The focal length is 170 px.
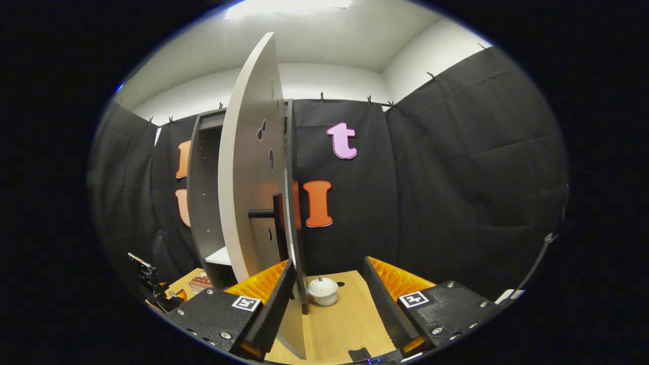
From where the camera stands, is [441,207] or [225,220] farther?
[441,207]

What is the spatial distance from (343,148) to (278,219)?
75.5 centimetres

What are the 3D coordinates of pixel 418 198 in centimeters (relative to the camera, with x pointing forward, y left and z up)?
(81.7, -52.9, -7.7)

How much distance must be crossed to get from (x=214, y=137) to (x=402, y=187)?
3.409ft

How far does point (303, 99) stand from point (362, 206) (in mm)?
795

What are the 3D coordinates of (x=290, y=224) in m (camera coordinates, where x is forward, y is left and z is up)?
(0.435, 0.100, -0.122)

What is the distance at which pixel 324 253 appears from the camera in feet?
2.607

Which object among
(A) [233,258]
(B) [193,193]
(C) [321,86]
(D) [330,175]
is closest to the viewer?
(A) [233,258]

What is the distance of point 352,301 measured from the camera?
1.565ft

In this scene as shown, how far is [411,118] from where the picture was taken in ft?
2.755

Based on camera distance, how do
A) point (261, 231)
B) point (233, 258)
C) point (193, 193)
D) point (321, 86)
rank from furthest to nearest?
point (321, 86) > point (193, 193) > point (261, 231) > point (233, 258)

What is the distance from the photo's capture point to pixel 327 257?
0.797 metres

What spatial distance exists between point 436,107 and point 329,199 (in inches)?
33.59

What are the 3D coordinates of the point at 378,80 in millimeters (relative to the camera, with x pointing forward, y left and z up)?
(1260, -537, 1223)

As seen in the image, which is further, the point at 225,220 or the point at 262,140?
the point at 262,140

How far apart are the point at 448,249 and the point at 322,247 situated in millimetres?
672

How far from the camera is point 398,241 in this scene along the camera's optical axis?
90.3cm

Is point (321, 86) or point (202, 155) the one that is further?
point (321, 86)

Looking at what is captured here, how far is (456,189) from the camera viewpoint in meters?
0.599

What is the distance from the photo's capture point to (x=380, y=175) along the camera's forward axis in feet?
2.880

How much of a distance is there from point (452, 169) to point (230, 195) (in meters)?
0.874

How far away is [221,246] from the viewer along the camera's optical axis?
0.543 metres

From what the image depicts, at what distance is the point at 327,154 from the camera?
825mm
